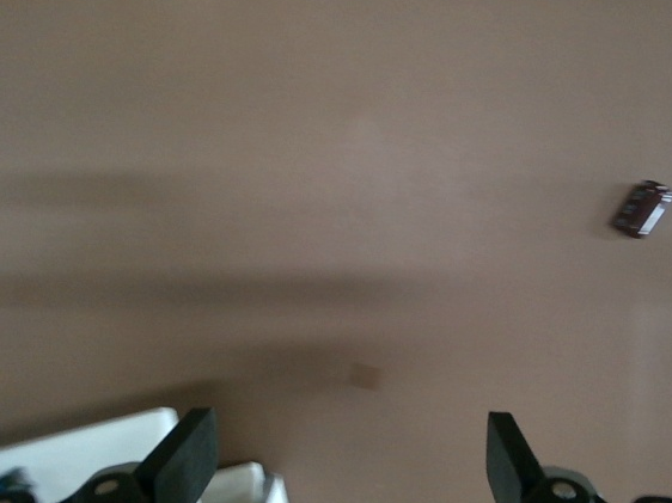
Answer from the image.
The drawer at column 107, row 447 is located 9 in from the end effector's fingertips.
